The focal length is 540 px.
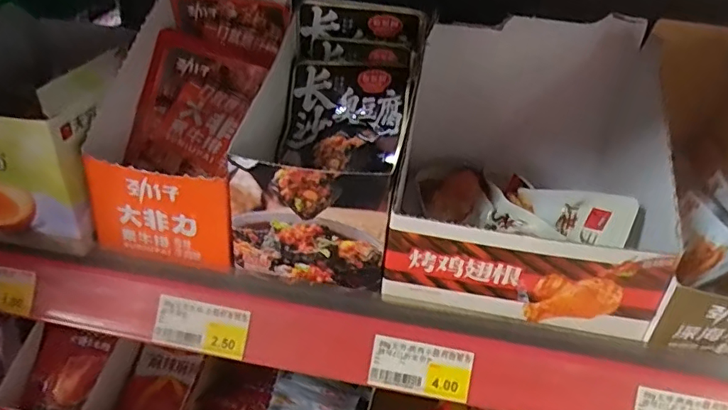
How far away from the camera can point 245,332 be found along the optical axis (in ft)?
1.120

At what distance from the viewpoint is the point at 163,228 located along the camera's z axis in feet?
1.111

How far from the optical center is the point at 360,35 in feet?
1.325

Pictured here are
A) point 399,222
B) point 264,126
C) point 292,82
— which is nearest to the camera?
point 399,222

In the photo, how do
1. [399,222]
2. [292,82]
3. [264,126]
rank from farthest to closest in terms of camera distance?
[292,82] → [264,126] → [399,222]

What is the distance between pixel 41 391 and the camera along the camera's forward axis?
496 mm

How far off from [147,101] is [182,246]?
0.114 meters

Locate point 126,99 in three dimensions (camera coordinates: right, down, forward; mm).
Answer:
(-163, -72, 371)

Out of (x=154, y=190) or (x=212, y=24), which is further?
(x=212, y=24)

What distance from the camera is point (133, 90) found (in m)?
0.377

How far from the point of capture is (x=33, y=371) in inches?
19.28

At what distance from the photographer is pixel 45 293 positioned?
358mm

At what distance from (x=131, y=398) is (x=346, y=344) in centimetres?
28.2

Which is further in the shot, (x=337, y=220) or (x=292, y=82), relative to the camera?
(x=292, y=82)

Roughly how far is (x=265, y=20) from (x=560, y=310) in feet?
0.937

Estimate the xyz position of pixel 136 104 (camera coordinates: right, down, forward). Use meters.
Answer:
(-0.161, -0.071, 0.383)

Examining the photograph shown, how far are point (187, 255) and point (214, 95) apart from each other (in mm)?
123

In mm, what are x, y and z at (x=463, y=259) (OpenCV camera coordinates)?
(59, 32, 319)

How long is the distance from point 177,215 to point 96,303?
0.085 m

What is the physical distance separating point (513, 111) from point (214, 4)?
0.245 meters

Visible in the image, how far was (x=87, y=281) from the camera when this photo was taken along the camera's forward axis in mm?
355

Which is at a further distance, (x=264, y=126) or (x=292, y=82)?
(x=292, y=82)

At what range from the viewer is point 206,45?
40.7cm
